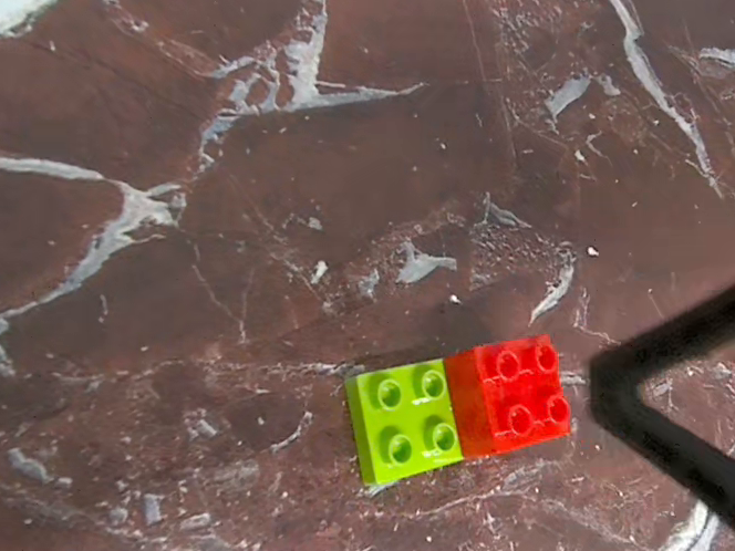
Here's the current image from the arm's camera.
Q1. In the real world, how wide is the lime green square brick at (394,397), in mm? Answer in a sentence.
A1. The lime green square brick at (394,397) has a width of 33 millimeters.

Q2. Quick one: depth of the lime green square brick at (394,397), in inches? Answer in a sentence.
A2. The range from the camera to the lime green square brick at (394,397) is 9.1 inches.

